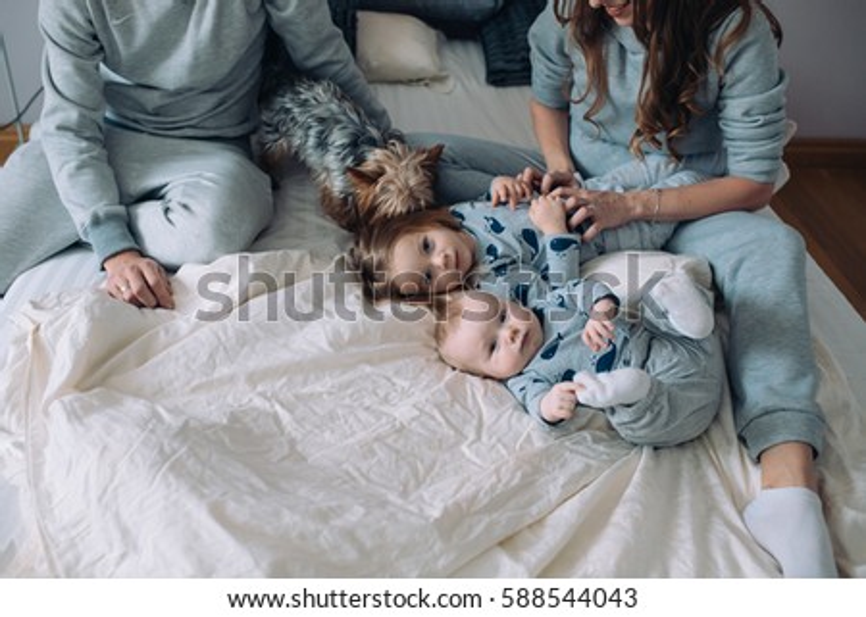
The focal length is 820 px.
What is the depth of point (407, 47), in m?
2.070
